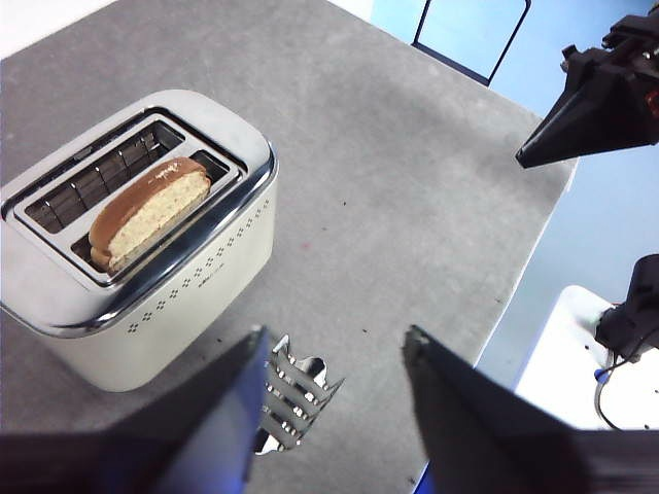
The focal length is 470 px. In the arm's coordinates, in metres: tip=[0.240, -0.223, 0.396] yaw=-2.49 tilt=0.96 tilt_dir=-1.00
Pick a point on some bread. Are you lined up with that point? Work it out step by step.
Bread: at (166, 192)
Spot straight below the gripper: below the picture
Error right in the picture ≈ -0.111 m
Error up in the picture ≈ 0.178 m
Picture right, in the arm's axes = (cos(yaw), sin(yaw)) = (cos(-2.49), sin(-2.49)) = (-0.795, -0.606)
Picture up, in the arm's axes = (-sin(yaw), cos(yaw)) = (0.606, -0.795)
Move = error right · picture right + error up · picture up = -0.111 · (-0.795, -0.606) + 0.178 · (0.606, -0.795) = (0.196, -0.074) m
Goal = tip + move = (0.240, -0.223) + (0.196, -0.074) = (0.436, -0.297) m
Length of the move = √(0.196² + (-0.074)²) = 0.210 m
Lined up (within 0.02 m)? 0.210 ≥ 0.02, so no
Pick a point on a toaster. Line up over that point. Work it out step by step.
Toaster: at (117, 326)
Spot straight below the gripper: below the picture
Error right in the picture ≈ -0.141 m
Error up in the picture ≈ 0.097 m
Picture right, in the arm's axes = (cos(yaw), sin(yaw)) = (cos(-2.49), sin(-2.49)) = (-0.795, -0.606)
Picture up, in the arm's axes = (-sin(yaw), cos(yaw)) = (0.606, -0.795)
Move = error right · picture right + error up · picture up = -0.141 · (-0.795, -0.606) + 0.097 · (0.606, -0.795) = (0.171, 0.008) m
Goal = tip + move = (0.240, -0.223) + (0.171, 0.008) = (0.411, -0.215) m
Length of the move = √(0.171² + 0.008²) = 0.171 m
Lined up already (within 0.02 m)? 0.171 ≥ 0.02, so no
